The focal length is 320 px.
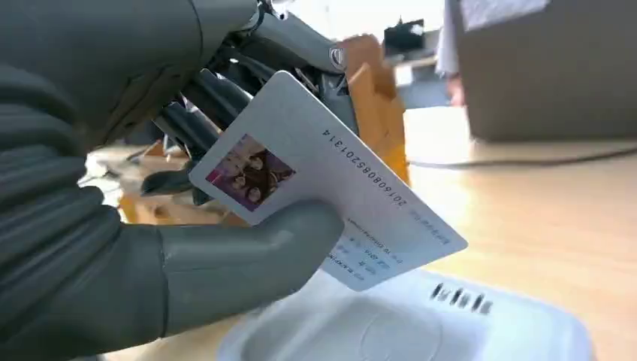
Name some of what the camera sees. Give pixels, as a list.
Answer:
- white ID card (330, 199)

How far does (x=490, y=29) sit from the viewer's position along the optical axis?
29.6cm

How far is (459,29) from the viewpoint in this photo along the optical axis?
1.021 ft
